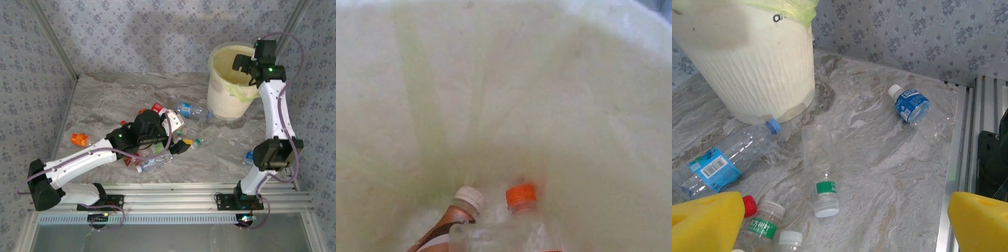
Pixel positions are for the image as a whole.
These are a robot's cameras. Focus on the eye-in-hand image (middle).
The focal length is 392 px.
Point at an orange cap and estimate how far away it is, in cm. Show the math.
Pixel: (521, 195)
Edge pixels: (506, 200), (535, 189)
Size in the image = sqrt((535 - 506)^2 + (200 - 189)^2) = 31 px
Actual size ≈ 3.2 cm
Distance = focal length * actual size / size in the image = 392 * 3.2 / 31 = 40.5 cm
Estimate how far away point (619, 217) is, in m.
0.27
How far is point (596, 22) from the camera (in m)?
0.19
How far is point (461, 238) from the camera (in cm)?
36.7
